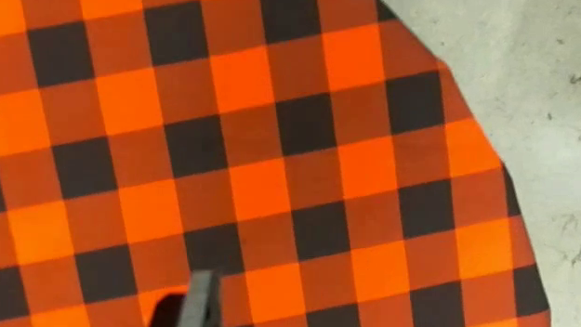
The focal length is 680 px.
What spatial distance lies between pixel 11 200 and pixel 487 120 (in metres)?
1.012

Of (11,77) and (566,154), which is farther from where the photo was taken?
(566,154)

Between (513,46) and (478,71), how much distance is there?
0.258 ft

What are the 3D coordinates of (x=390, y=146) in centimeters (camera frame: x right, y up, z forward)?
(7.3, 1.2, 50.4)

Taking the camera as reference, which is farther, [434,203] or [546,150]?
[546,150]

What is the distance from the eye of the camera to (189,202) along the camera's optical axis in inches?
19.40

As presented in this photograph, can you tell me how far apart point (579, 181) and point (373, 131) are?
3.205 ft

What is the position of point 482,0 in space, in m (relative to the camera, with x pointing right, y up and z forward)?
(0.351, 0.296, 1.286)

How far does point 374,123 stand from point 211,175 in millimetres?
124

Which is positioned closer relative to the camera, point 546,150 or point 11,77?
point 11,77

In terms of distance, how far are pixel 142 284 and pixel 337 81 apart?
20.6 cm

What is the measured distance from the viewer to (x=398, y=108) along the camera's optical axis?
0.502 meters

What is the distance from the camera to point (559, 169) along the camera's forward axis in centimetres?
133.3

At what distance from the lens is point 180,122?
490mm

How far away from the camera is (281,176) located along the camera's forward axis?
0.498m

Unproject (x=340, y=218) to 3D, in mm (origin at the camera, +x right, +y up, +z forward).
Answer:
(37, -41, 505)

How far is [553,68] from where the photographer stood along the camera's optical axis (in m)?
1.310

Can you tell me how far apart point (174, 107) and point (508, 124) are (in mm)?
965

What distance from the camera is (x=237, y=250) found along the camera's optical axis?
1.639 ft

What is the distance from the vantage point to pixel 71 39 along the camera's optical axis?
48.1cm

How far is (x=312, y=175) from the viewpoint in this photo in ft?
1.640
